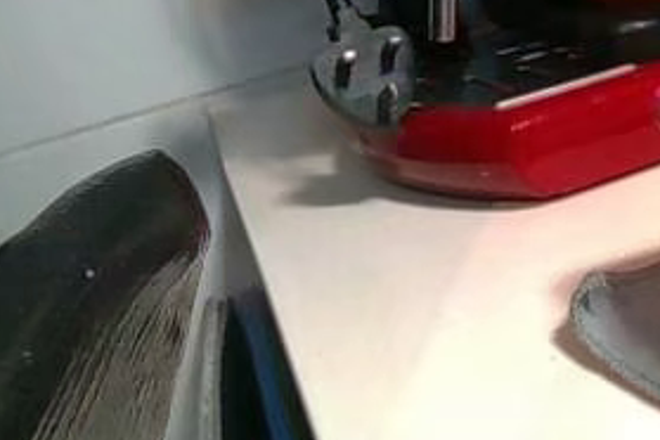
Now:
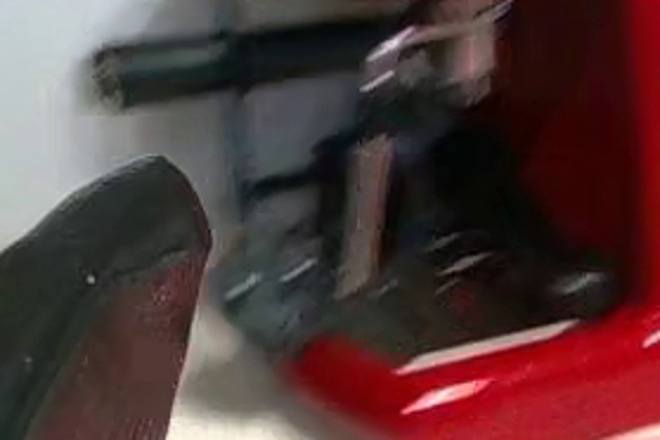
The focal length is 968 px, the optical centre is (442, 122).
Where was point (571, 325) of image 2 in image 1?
[635, 67]
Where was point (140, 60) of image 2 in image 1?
out of view
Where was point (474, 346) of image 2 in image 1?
[558, 87]
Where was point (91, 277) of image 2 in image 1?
on the gripper
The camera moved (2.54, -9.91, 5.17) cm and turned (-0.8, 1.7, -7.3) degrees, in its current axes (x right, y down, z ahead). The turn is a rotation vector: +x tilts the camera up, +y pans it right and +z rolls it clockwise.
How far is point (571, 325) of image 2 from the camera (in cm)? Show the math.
Same point in image 1: (635, 67)
Lens distortion: small
Without the rotation = (635, 67) rotated by (0.8, -1.7, 7.3) degrees = (612, 77)
Parallax in y = 77 - 325 = -248 px
Pixels from centre = 77 - 122 = -45 px
Depth = (focal length * move down - pixels from centre * move ahead) / parallax = (968 * (-9.91) - (-45) * 5.17) / (-248) = (-9592.88 - (-232.65)) / (-248) = -9360.23 / (-248) = 37.7 cm
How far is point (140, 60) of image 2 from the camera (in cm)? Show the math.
Same point in image 1: out of view, so can't triangulate
Depth ~ 37.7 cm
